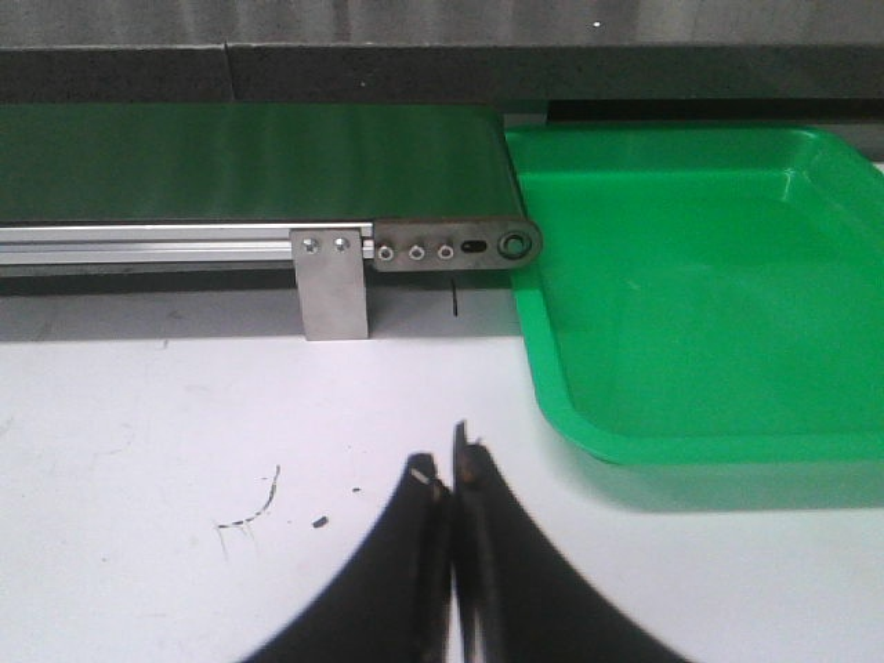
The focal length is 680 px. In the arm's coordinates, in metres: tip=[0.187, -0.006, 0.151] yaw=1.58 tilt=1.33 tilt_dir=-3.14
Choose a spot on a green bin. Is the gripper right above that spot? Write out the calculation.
Green bin: pixel (691, 305)
Spot straight below the gripper: below the image
Error right in the image ≈ 0.138 m
Error up in the image ≈ 0.247 m
Image right, in the arm's axes = (cos(yaw), sin(yaw)) = (cos(1.58), sin(1.58)) = (-0.009, 1.000)
Image up, in the arm's axes = (-sin(yaw), cos(yaw)) = (-1.000, -0.009)
Move = error right × image right + error up × image up = 0.138 × (-0.009, 1.000) + 0.247 × (-1.000, -0.009) = (-0.248, 0.136) m
Target = tip + move = (0.187, -0.006) + (-0.248, 0.136) = (-0.061, 0.130) m
Length of the move = √((-0.248)² + 0.136²) = 0.283 m
Lined up (within 0.02 m)? 0.283 ≥ 0.02, so no
